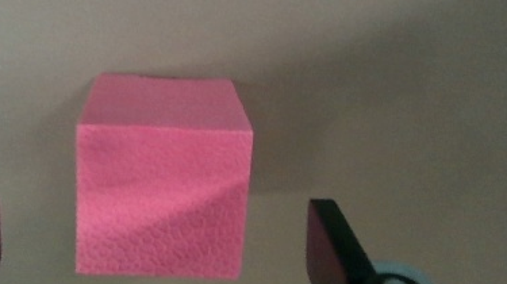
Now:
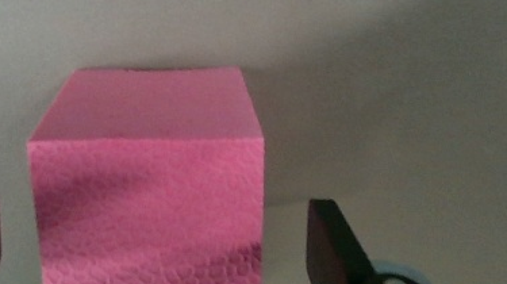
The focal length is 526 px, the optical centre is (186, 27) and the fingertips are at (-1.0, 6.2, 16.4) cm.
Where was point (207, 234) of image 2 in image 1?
[205, 203]
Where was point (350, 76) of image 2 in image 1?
[317, 91]
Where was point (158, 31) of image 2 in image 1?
[169, 47]
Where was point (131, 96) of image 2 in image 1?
[149, 96]
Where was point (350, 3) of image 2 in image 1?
[320, 35]
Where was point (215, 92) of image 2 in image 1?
[213, 97]
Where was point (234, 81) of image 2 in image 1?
[228, 90]
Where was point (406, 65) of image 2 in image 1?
[360, 86]
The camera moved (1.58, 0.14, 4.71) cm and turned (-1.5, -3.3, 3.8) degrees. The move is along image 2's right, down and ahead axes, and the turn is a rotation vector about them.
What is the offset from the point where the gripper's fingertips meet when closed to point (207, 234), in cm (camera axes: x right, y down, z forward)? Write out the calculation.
Match in image 1: (205, 203)
Lens distortion: small
Corrected for the turn = (205, 203) rotated by (1.5, 3.3, -3.8) degrees = (246, 186)
Shift in y = 186 - 234 = -48 px
Pixels from centre = 186 - 27 = 159 px
Depth = (focal length * move down - pixels from centre * move ahead) / shift = (526 * 0.14 - 159 * 4.71) / (-48) = (73.64 - 748.89) / (-48) = -675.25 / (-48) = 14.1 cm
Right of the camera = (x - centre x) * depth / focal length = (207 - 186) * 14.1 / 526 = 0.6 cm
Down from the camera = (y - centre y) * depth / focal length = (234 - 27) * 14.1 / 526 = 5.5 cm
Offset = (right, down, depth) - fingertips = (0.6, 5.5, 14.1) - (-1.0, 6.2, 16.4) = (1.6, -0.7, -2.3) cm
Between the fingers? yes
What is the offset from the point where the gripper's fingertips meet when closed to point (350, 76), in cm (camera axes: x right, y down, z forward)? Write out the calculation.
Match in image 1: (317, 91)
Lens distortion: small
Corrected for the turn = (317, 91) rotated by (1.5, 3.3, -3.8) degrees = (353, 68)
Shift in y = 68 - 76 = -8 px, too small to triangulate
Depth by eye ≈ 18.9 cm
Right of the camera = (x - centre x) * depth / focal length = (350 - 186) * 18.9 / 526 = 5.9 cm
Down from the camera = (y - centre y) * depth / focal length = (76 - 27) * 18.9 / 526 = 1.8 cm
Offset = (right, down, depth) - fingertips = (5.9, 1.8, 18.9) - (-1.0, 6.2, 16.4) = (6.9, -4.4, 2.5) cm
Between the fingers? no
